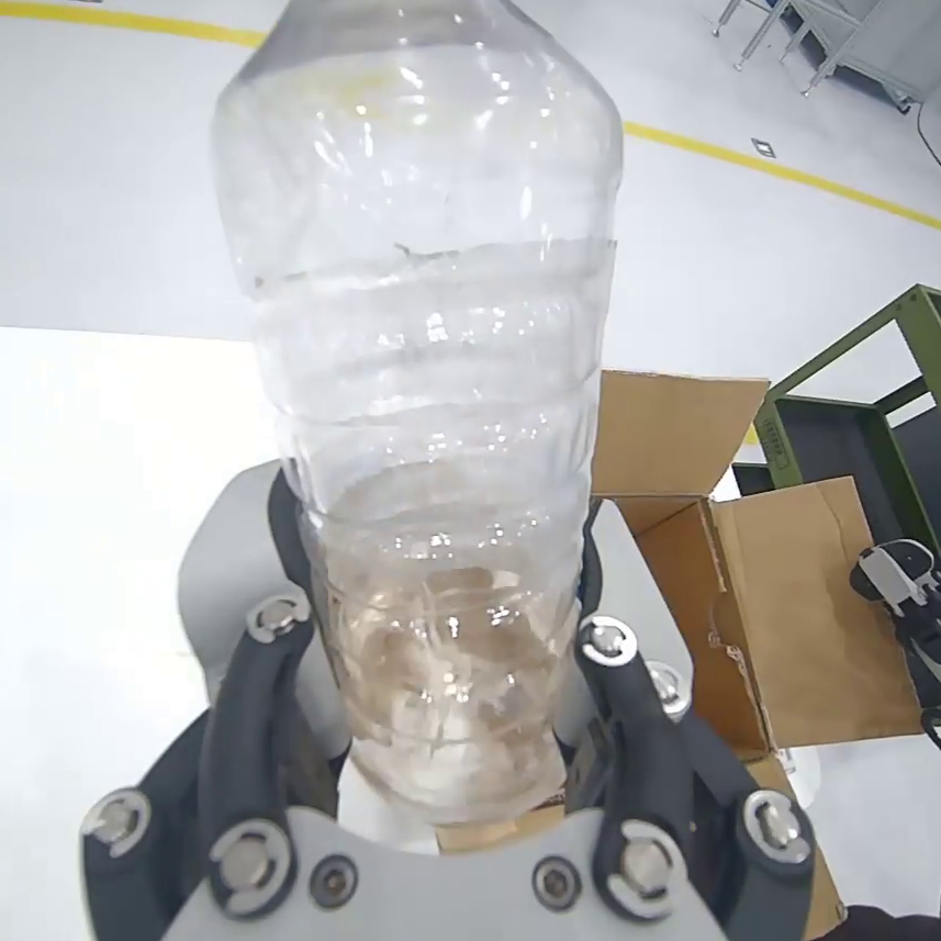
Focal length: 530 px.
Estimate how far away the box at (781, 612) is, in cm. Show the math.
Real size ≈ 33.4 cm
Endpoints: (673, 377), (840, 740)
Size in the image = √((840 - 673)² + (740 - 377)²) = 400 px
Depth = focal length · real size / size in the image = 530 · 33.4 / 400 = 44.3 cm
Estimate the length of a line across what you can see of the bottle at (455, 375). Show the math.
Real size ≈ 6.2 cm
Endpoints: (262, 375), (598, 375)
Size in the image = 598 - 262 = 336 px
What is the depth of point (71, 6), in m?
1.51
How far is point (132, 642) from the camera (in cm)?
46.8
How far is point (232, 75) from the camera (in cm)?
160.1
